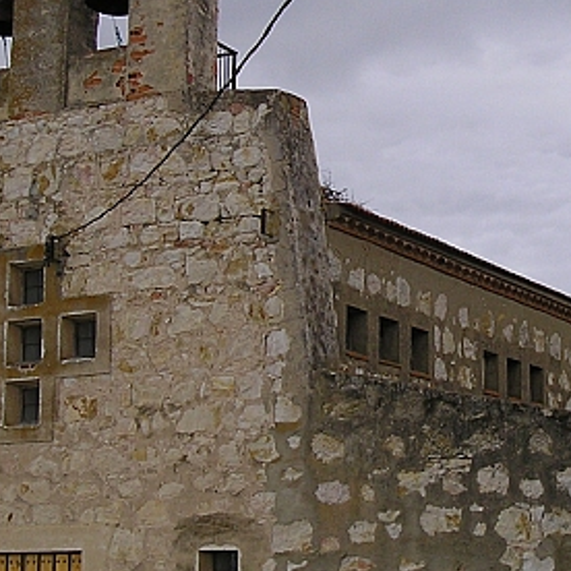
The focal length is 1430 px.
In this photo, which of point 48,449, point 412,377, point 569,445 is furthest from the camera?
point 412,377

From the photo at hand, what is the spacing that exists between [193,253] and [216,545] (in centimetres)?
283

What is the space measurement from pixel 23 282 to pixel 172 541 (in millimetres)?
3351

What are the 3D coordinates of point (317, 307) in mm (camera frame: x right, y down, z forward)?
(312, 209, 13844)

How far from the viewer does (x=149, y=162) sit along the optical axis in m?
14.6

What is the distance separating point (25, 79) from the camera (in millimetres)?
15573

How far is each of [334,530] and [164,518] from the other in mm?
1796

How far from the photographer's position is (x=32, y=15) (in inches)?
616

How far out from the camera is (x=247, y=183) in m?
14.0

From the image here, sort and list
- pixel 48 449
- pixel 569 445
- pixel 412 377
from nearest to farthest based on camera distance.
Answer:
pixel 569 445 < pixel 48 449 < pixel 412 377

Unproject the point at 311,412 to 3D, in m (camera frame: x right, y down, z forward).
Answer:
(0.24, 1.19, 13.41)

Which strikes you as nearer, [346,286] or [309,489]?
[309,489]

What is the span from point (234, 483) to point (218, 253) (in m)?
2.23

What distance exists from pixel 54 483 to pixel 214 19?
5.01 m

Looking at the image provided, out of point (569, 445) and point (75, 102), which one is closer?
point (569, 445)

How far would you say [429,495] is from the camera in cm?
1281

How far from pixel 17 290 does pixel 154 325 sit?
184 centimetres

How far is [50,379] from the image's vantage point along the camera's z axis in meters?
14.9

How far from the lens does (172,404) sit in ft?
46.3

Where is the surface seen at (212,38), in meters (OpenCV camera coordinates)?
(-0.76, -2.57, 14.90)

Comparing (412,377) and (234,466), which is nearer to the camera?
(234,466)

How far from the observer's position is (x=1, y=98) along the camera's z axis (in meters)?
15.8

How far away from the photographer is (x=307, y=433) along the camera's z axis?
527 inches
